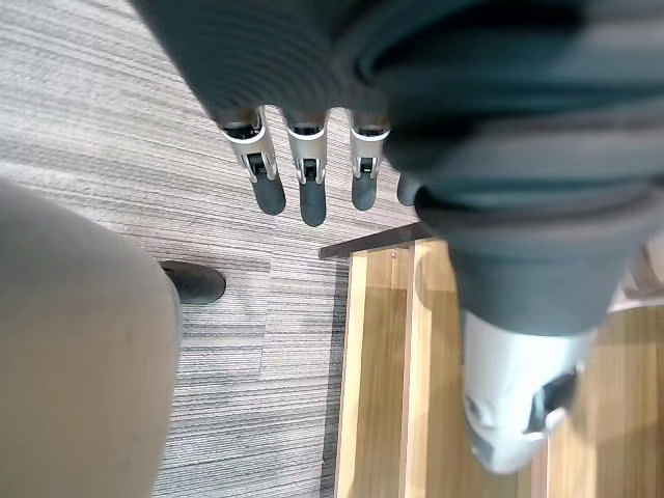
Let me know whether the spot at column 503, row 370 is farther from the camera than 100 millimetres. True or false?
False
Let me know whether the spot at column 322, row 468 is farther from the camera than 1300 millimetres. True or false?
False
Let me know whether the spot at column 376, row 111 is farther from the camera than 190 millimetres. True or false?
False
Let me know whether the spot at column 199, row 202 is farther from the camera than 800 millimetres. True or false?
False
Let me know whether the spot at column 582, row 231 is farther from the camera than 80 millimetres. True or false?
False
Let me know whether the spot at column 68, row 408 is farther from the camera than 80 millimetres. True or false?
True
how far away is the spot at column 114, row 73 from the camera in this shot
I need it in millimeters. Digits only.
474
